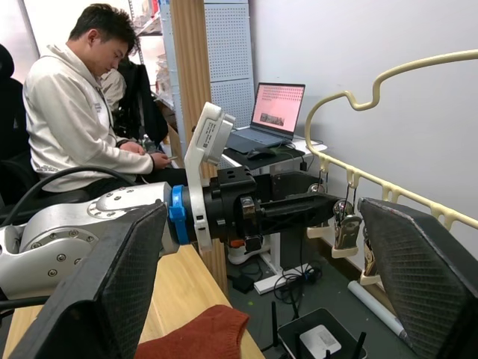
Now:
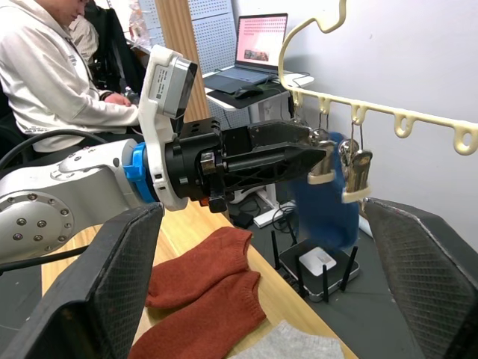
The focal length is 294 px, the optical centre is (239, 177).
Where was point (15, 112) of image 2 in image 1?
[32, 150]
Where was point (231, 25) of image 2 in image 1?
[250, 89]
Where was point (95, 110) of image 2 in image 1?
[108, 156]
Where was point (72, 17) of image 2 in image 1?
[106, 70]
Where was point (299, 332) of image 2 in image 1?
out of view
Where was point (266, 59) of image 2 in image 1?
[281, 124]
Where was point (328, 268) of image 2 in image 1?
[331, 352]
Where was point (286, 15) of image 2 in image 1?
[303, 86]
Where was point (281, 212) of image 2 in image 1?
[284, 279]
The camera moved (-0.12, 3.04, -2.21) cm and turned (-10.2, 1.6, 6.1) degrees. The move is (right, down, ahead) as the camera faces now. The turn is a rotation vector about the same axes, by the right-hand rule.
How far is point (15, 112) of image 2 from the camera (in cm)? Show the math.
Same point in image 1: (32, 150)
Lens distortion: small
Corrected for the turn = (32, 150) rotated by (10.2, -1.6, -6.1) degrees = (9, 119)
Shift in y = 119 - 112 = 7 px, too small to triangulate
Depth by eye ~ 95.4 cm
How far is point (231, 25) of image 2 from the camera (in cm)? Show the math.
Same point in image 1: (250, 89)
Lens distortion: small
Corrected for the turn = (250, 89) rotated by (10.2, -1.6, -6.1) degrees = (229, 28)
Shift in y = 28 - 25 = 3 px, too small to triangulate
Depth by eye ~ 151.8 cm
